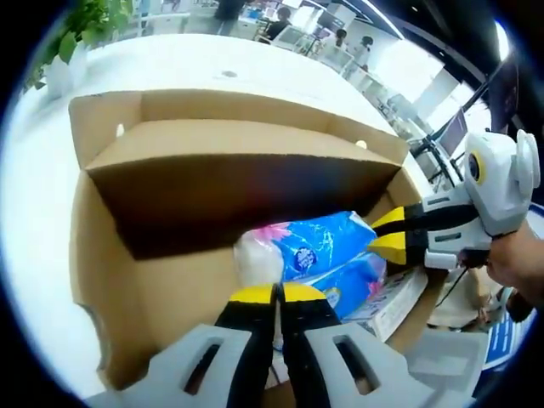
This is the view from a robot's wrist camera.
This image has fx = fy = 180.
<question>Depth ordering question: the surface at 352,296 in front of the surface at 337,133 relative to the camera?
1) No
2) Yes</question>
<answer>2) Yes</answer>
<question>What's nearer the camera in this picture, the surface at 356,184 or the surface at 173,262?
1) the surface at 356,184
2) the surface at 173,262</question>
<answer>2) the surface at 173,262</answer>
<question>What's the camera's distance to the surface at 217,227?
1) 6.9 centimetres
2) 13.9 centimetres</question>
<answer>2) 13.9 centimetres</answer>
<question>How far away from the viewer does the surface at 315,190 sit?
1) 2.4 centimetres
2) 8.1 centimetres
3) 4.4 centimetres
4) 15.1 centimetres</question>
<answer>4) 15.1 centimetres</answer>
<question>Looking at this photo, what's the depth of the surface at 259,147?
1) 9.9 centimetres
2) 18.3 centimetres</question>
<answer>1) 9.9 centimetres</answer>
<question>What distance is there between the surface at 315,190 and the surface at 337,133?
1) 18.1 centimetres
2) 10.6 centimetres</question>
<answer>1) 18.1 centimetres</answer>
